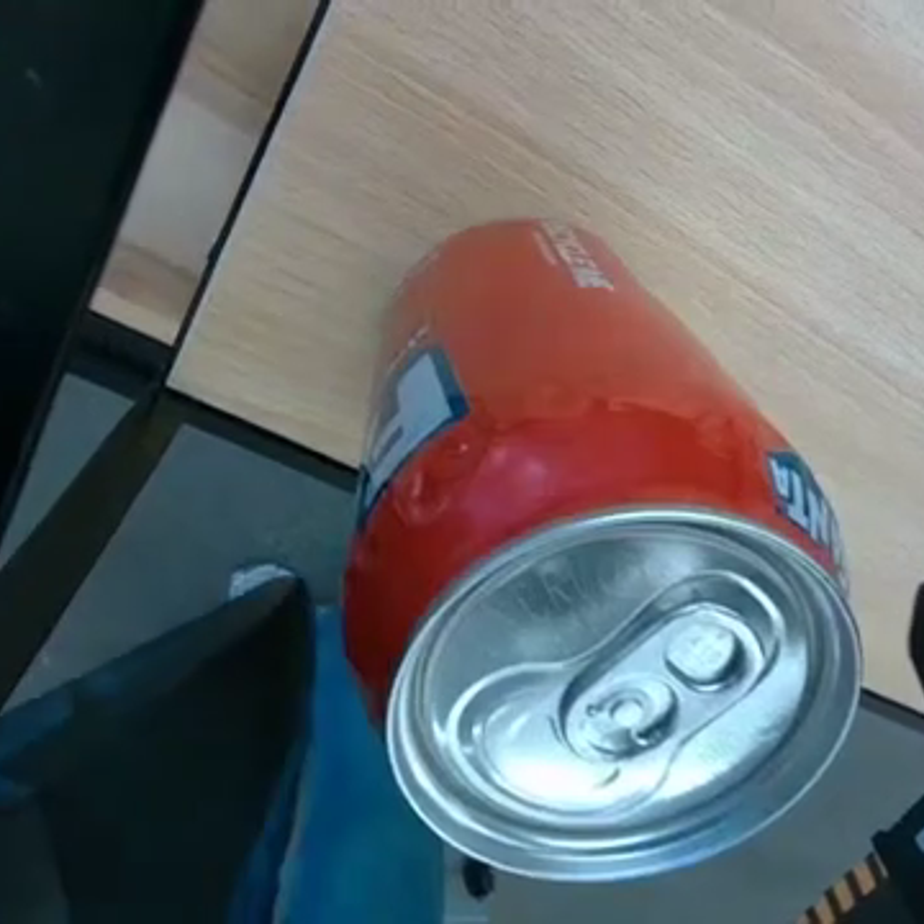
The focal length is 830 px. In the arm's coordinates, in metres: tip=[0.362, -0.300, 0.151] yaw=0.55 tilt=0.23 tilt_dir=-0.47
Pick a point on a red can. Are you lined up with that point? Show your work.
Red can: at (571, 565)
Going straight down, the gripper lands at: (615, 614)
Error right in the picture ~ -0.009 m
Error up in the picture ~ 0.018 m
Picture right, in the arm's axes = (cos(yaw), sin(yaw)) = (cos(0.55), sin(0.55)) = (0.853, 0.523)
Picture up, in the arm's axes = (-sin(yaw), cos(yaw)) = (-0.523, 0.853)
Move = error right * picture right + error up * picture up = -0.009 * (0.853, 0.523) + 0.018 * (-0.523, 0.853) = (-0.017, 0.011) m
Goal = tip + move = (0.362, -0.300) + (-0.017, 0.011) = (0.345, -0.289) m
Distance to move = sqrt((-0.017)**2 + 0.011**2) = 0.02025 m
Lined up (within 0.02 m)? 0.02025 >= 0.02, so no
